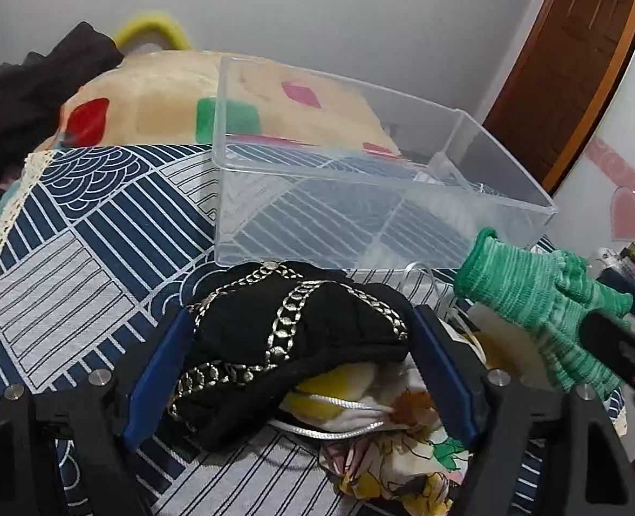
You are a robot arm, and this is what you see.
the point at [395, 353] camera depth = 0.10 metres
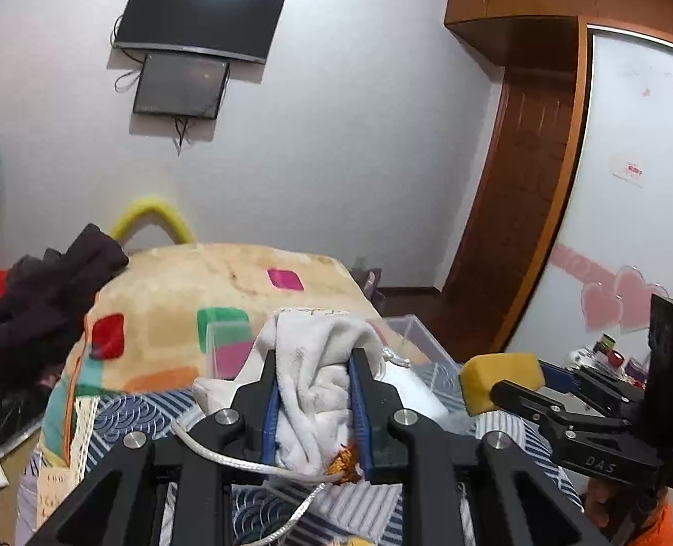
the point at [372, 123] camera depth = 1.63 metres
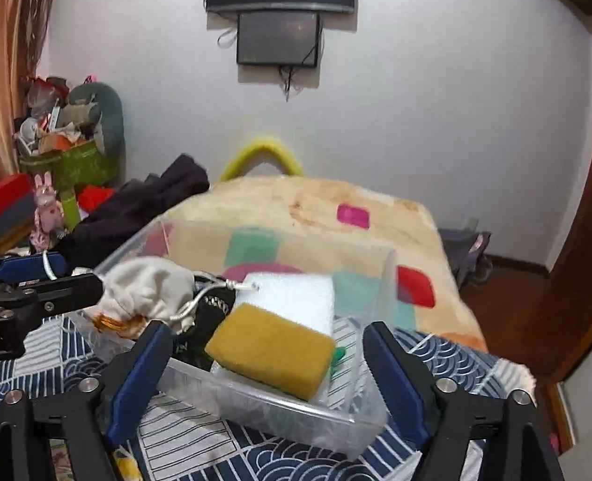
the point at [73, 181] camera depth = 1.21 metres
